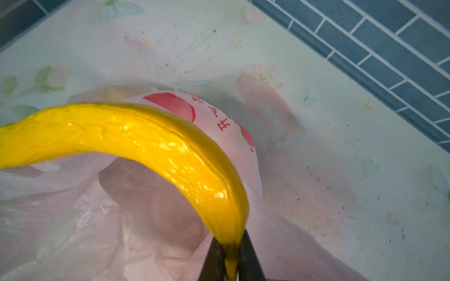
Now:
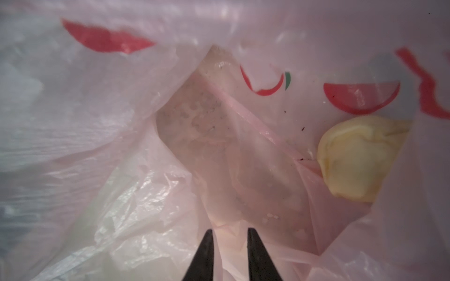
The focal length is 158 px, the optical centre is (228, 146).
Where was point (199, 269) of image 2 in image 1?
on the gripper
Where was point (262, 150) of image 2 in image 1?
[173, 195]
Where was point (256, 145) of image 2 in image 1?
[170, 191]
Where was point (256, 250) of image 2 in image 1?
on the gripper
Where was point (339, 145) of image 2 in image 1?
hidden
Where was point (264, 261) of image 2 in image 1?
on the gripper
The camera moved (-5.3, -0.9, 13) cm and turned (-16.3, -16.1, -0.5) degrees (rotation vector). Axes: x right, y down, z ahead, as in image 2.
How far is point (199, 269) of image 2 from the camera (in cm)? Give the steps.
In image 1: it moves with the camera, so can't triangulate
Depth by eye ≈ 6.5 cm
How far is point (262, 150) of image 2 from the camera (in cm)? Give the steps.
In image 1: (173, 195)
Lens distortion: small
Corrected for the turn = (173, 195) rotated by (16.3, 16.1, 0.5) degrees = (221, 147)
Parallax in x = 221 - 262 = -41 px
Pixels from centre = 221 - 228 = -7 px
Depth = (focal length × move right - pixels from centre × move ahead) / parallax = (158 × (-5.3) - (-7) × 13) / (-41) = (-837.4 - (-91)) / (-41) = -746.4 / (-41) = 18.2 cm
